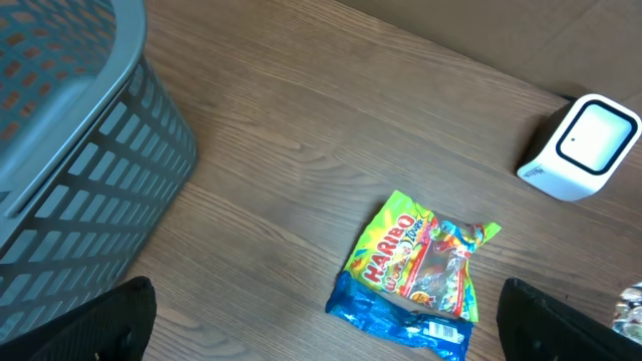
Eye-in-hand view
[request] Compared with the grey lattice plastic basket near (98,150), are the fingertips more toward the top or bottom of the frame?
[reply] bottom
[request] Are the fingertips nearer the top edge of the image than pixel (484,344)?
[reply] yes
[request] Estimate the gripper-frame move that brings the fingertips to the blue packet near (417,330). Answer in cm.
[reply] right 11.8 cm, then down 26.7 cm, then forward 20.6 cm
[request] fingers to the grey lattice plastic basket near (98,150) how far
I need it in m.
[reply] roughly 0.227 m
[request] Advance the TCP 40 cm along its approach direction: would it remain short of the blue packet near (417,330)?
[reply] no
